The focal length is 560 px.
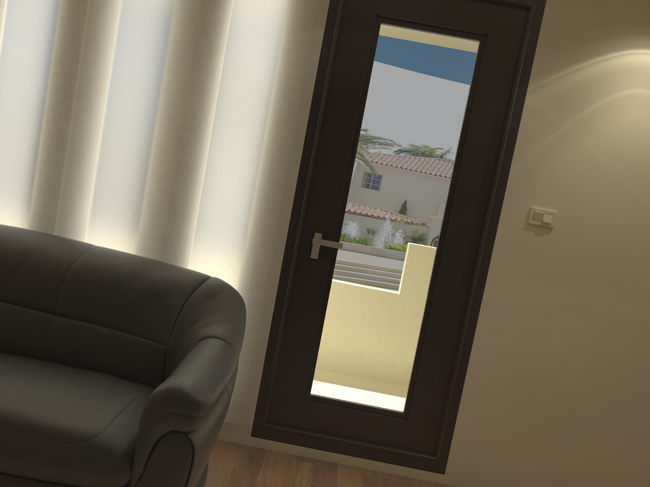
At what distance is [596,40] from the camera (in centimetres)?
267

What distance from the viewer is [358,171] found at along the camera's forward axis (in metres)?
2.82

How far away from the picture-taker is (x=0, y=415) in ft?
6.06

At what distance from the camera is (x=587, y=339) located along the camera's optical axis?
2790mm

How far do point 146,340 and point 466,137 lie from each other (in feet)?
5.79

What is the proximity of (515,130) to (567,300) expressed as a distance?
0.87 metres

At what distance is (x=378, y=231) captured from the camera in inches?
112

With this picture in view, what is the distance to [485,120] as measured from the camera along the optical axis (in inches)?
108

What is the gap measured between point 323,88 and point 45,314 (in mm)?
1627

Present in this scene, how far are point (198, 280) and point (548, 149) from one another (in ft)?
5.82

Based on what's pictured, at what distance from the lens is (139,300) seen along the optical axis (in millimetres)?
2428

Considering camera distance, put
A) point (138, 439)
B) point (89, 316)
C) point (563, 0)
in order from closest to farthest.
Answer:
1. point (138, 439)
2. point (89, 316)
3. point (563, 0)

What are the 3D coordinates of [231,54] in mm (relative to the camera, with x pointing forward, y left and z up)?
(2719, 452, 915)

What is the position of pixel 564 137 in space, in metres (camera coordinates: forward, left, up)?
(2.71, -1.15, 0.51)

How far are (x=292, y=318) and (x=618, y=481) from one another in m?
1.84

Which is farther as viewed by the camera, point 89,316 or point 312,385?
point 312,385

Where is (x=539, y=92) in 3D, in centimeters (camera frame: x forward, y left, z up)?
(270, -103, 73)

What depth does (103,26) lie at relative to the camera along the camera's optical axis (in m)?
2.73

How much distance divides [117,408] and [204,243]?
0.99m

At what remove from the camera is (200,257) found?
2.81 metres

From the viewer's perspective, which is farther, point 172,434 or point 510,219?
point 510,219

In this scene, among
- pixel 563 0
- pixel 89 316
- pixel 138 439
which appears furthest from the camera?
pixel 563 0
